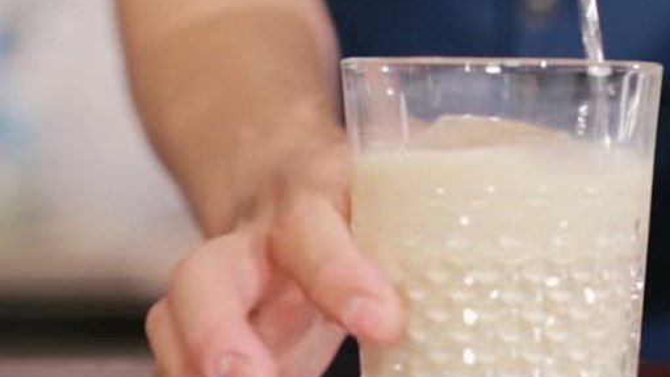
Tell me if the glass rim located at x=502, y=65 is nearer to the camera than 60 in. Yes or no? Yes
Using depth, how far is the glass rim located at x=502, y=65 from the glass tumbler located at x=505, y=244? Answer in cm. 5 cm
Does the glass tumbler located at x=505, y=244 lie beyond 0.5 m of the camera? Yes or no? Yes
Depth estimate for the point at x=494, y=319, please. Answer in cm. 84 cm
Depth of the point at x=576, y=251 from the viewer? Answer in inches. 33 in
